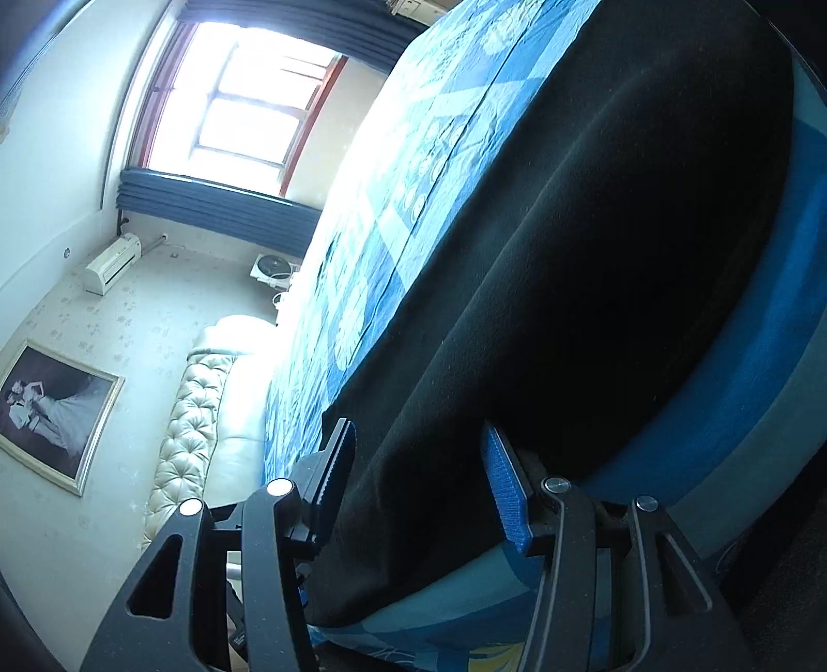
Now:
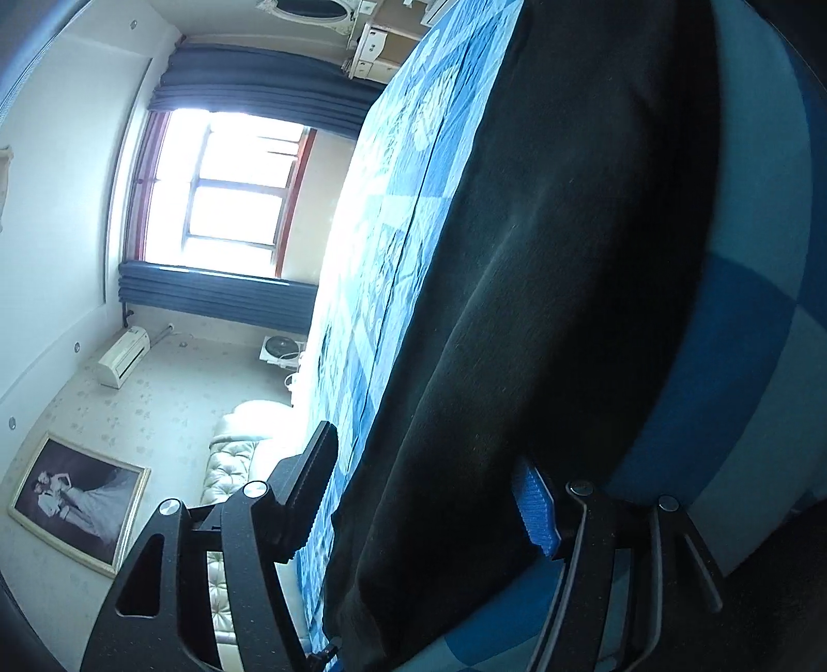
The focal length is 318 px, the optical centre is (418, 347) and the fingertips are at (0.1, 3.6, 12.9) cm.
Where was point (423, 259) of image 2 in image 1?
[498, 127]
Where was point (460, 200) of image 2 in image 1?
[558, 69]
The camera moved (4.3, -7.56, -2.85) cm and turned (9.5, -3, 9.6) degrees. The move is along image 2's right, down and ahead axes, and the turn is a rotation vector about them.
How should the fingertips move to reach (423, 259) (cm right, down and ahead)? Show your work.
Same point in image 1: (498, 127)
Lens distortion: too large to triangulate
Depth by eye ≈ 25.0 cm
Right of the camera ≈ 0.4 cm
Down from the camera ≈ -7.1 cm
Offset = (right, down, depth) - fingertips = (0.4, -7.1, 25.0) - (0.1, 3.6, 12.9) = (0.3, -10.7, 12.1) cm
Is that point where the fingertips would close? no
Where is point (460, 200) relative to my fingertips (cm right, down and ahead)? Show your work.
Same point in image 1: (558, 69)
Lens distortion: too large to triangulate
Depth by eye ≈ 16.8 cm
Right of the camera ≈ 2.5 cm
Down from the camera ≈ -8.4 cm
Offset = (right, down, depth) - fingertips = (2.5, -8.4, 16.8) - (0.1, 3.6, 12.9) = (2.4, -12.0, 3.9) cm
Is that point where the fingertips would close? no
